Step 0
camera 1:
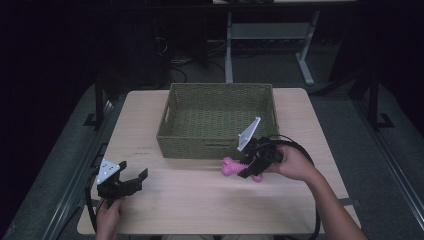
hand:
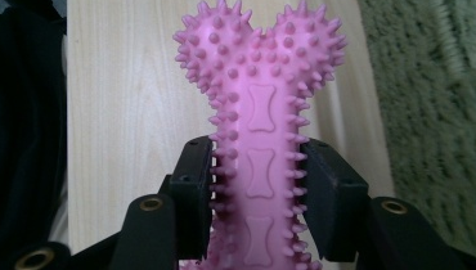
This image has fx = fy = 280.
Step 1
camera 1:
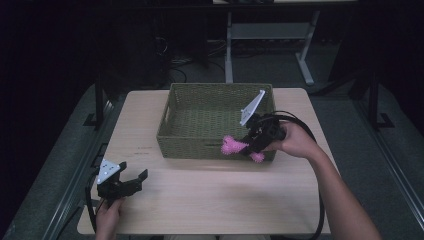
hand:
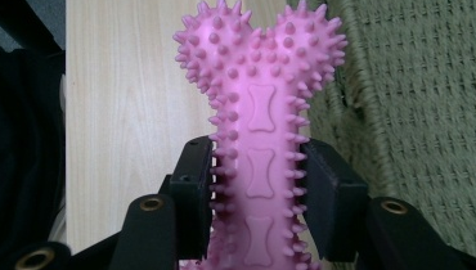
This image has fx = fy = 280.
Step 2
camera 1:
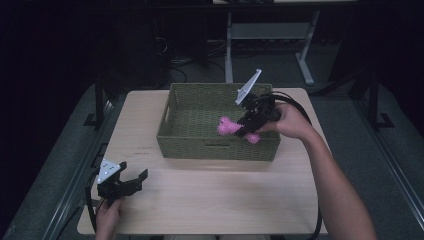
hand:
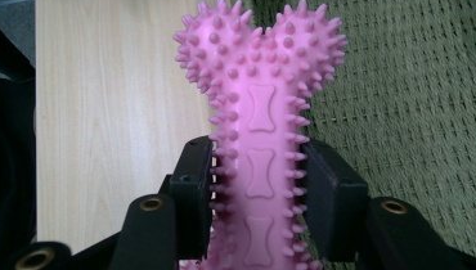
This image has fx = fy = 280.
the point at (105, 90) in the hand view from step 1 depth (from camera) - 28 cm
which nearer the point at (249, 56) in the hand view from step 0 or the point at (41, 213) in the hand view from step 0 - the point at (249, 56) in the hand view from step 0
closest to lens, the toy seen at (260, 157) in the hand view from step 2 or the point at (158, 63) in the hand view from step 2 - the toy seen at (260, 157) in the hand view from step 2
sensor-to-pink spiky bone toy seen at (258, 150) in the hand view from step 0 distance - 8 cm
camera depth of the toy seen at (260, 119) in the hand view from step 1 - 8 cm
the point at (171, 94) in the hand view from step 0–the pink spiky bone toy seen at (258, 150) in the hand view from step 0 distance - 15 cm
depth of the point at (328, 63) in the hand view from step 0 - 8 cm
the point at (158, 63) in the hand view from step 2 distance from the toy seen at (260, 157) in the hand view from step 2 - 27 cm
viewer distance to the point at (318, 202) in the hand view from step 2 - 8 cm
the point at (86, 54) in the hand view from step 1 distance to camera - 29 cm
